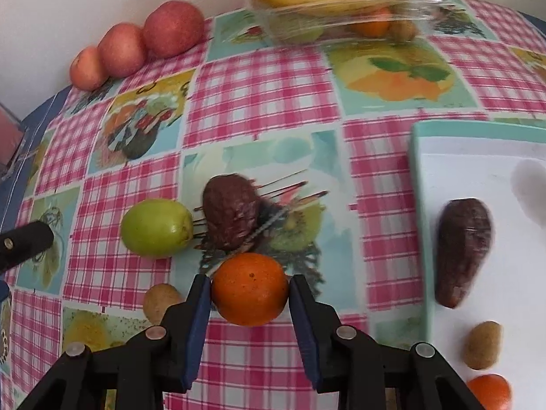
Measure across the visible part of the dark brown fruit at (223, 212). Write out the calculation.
True size ≈ 3.3 cm
Edges: (203, 214), (260, 209)
Apparent size = √((260 − 203)² + (214 − 209)²) = 57 px
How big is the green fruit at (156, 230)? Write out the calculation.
True size ≈ 3.7 cm
Edges: (156, 198), (156, 258)
Apparent size = 258 − 198 = 60 px
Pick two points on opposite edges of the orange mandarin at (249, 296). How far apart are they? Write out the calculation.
True size ≈ 3.5 cm
Edges: (249, 252), (249, 327)
Apparent size = 327 − 252 = 75 px
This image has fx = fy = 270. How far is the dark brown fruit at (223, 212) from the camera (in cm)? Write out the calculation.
Distance from the camera = focal length × true size ÷ apparent size = 270 × 3.3 ÷ 57 = 15.6 cm
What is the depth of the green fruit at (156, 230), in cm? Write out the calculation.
Distance from the camera = focal length × true size ÷ apparent size = 270 × 3.7 ÷ 60 = 16.6 cm
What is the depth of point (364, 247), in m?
0.141
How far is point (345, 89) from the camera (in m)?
0.179
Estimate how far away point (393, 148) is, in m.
0.153
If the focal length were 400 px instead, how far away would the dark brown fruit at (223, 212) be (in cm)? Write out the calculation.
Distance from the camera = focal length × true size ÷ apparent size = 400 × 3.3 ÷ 57 = 23.2 cm
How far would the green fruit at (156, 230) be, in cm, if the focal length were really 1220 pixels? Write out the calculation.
Distance from the camera = focal length × true size ÷ apparent size = 1220 × 3.7 ÷ 60 = 75.2 cm
